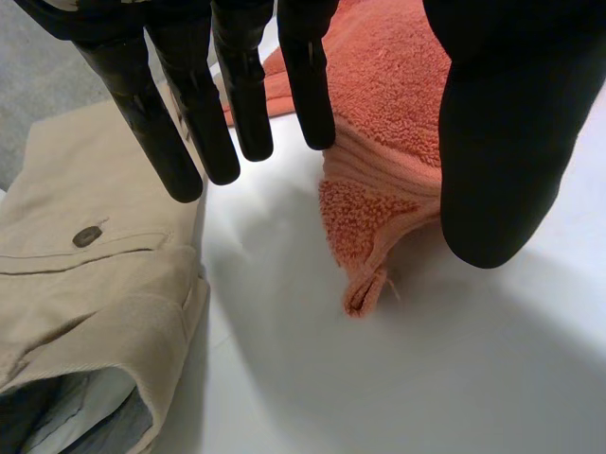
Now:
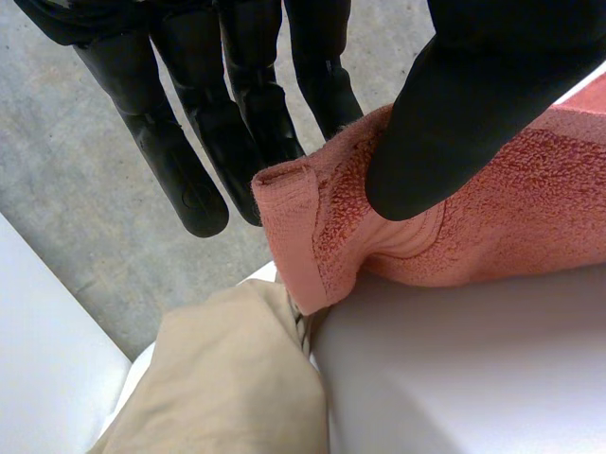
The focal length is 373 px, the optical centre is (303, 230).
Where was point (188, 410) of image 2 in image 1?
[66, 197]
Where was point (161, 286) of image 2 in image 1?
hidden
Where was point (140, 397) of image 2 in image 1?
[14, 197]
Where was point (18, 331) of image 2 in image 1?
out of view
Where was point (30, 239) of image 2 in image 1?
out of view
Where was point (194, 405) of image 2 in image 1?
[71, 192]
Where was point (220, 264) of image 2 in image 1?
hidden
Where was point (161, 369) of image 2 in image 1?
[34, 170]
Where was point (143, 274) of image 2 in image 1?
[24, 116]
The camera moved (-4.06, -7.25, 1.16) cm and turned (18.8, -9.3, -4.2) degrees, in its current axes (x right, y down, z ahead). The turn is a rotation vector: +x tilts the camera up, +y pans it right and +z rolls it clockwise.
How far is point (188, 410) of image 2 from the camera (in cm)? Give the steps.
In image 1: (66, 197)
Lens distortion: small
Corrected for the turn = (66, 197) rotated by (-18.8, 9.3, 4.2) degrees = (139, 305)
Disparity in y = 305 - 410 = -105 px
Pixels from centre = 305 - 230 = 75 px
Depth = (focal length * move down - pixels from centre * move ahead) / disparity = (373 * (-7.25) - 75 * 1.16) / (-105) = (-2704.25 - 87) / (-105) = -2791.25 / (-105) = 26.6 cm
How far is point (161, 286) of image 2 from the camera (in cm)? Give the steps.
In image 1: hidden, so can't triangulate
Depth: about 61.0 cm
